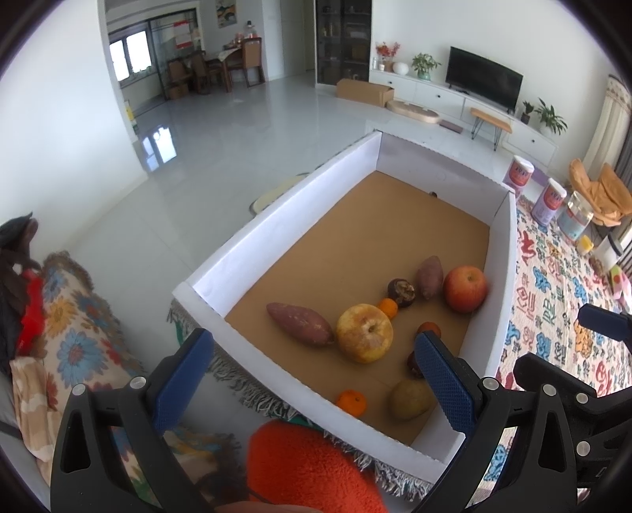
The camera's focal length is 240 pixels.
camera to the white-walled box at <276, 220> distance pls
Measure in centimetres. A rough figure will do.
Around 30 centimetres.
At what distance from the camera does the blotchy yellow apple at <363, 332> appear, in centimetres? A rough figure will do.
Close to 24 centimetres.
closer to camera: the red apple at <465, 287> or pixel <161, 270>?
The red apple at <465, 287> is in front.
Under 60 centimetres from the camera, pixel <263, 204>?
Nope.
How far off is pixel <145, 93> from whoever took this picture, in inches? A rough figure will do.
Approximately 120 inches.
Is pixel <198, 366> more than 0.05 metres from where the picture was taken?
Yep.
